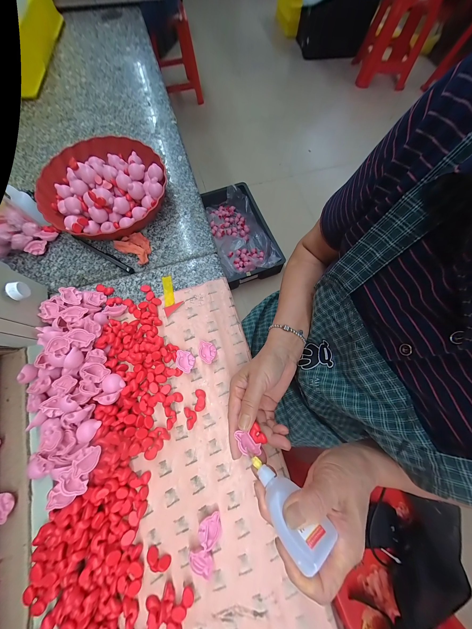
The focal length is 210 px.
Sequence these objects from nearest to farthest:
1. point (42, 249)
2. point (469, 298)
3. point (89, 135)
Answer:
point (469, 298)
point (42, 249)
point (89, 135)

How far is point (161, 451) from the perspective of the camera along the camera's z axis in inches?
12.02

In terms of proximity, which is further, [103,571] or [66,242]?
[66,242]

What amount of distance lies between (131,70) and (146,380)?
0.90 meters

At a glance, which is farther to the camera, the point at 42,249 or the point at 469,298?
the point at 42,249

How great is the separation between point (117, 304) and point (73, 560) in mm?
335

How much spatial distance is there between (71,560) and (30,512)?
87 mm

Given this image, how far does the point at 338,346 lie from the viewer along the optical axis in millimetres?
277

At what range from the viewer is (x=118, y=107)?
577 mm

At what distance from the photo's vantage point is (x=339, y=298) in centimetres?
25.1

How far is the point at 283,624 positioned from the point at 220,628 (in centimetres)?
7.7

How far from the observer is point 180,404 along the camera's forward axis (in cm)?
32.3

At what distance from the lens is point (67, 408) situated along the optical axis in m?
0.28

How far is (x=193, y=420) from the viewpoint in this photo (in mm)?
310

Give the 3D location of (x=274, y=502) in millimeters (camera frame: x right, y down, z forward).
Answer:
(37, 180, 199)

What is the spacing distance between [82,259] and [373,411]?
545mm

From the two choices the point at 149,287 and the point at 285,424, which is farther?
the point at 285,424

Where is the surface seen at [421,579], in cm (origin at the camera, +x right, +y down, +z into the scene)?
(38.2, 54.8, 43.0)

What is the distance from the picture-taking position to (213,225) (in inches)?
51.26

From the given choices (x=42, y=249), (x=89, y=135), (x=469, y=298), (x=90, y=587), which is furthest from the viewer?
(x=89, y=135)

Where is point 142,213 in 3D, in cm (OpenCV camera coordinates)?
(-19.0, -20.5, 42.2)

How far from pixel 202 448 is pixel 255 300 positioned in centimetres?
94.8

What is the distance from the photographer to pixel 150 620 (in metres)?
0.25
